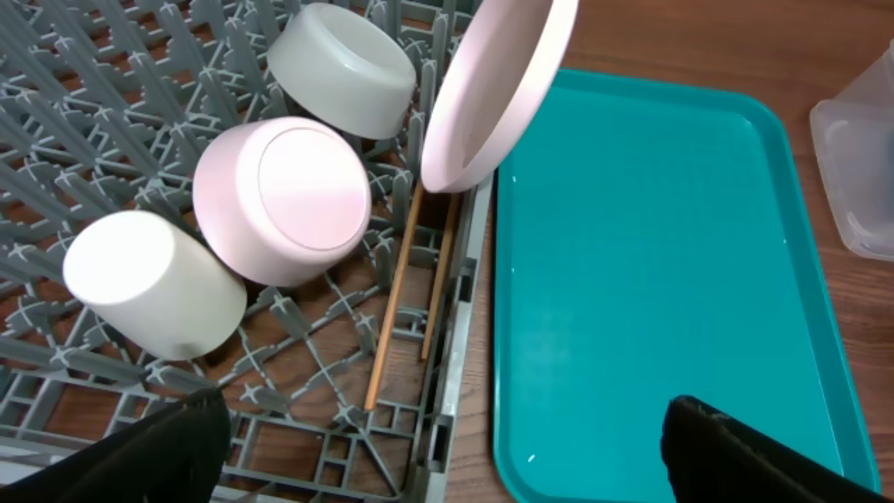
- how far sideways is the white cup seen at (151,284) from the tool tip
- Left 158 millimeters.
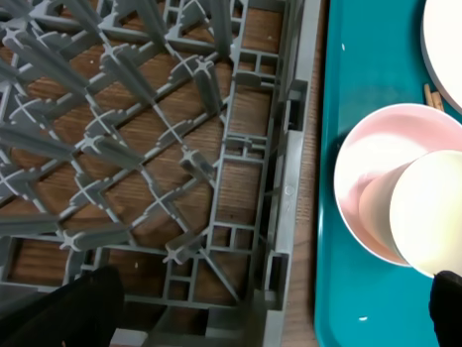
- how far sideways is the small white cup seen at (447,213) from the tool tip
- Right 115 millimeters.
